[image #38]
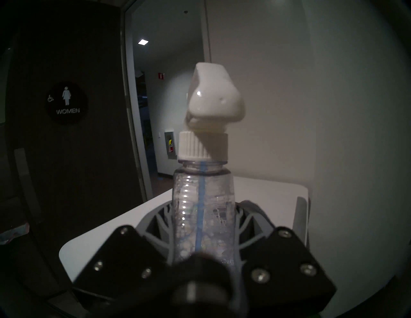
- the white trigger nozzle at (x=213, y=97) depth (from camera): 0.082 m.
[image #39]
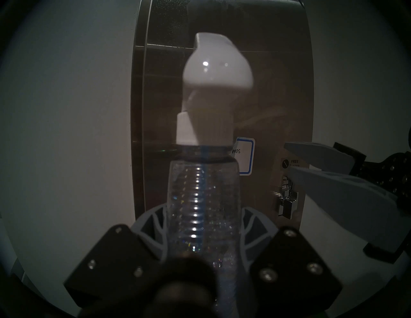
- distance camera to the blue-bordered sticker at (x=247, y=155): 0.241 m.
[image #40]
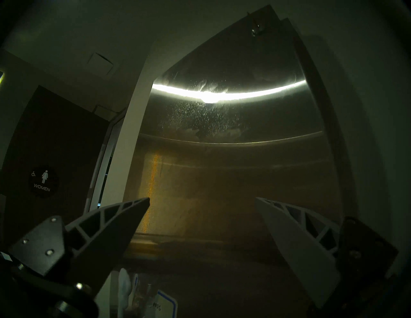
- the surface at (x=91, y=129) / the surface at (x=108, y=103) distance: 0.352 m.
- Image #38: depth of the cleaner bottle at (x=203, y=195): 0.094 m.
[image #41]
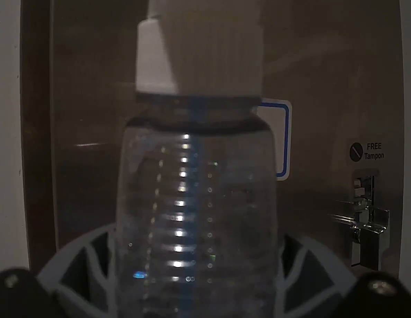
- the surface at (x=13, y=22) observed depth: 0.205 m.
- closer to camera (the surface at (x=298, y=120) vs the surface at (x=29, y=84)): The surface at (x=29, y=84).
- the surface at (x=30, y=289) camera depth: 0.076 m.
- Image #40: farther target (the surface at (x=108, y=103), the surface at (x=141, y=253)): The surface at (x=108, y=103).
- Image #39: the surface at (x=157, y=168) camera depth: 0.198 m.
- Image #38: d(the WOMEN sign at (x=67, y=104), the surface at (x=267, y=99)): 1.218 m.
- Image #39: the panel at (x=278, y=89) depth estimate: 0.243 m.
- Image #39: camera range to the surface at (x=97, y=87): 0.202 m.
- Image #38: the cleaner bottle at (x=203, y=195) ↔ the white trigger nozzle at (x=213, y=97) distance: 0.056 m.
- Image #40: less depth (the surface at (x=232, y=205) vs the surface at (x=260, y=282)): The surface at (x=260, y=282).
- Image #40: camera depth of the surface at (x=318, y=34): 0.194 m.
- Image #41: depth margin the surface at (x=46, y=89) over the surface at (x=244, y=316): 0.090 m.
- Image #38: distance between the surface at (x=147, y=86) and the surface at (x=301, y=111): 3.796 m.
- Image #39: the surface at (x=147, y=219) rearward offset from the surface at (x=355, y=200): 0.025 m.
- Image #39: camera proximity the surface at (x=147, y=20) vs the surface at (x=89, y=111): The surface at (x=147, y=20).
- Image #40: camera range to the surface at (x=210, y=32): 0.424 m.
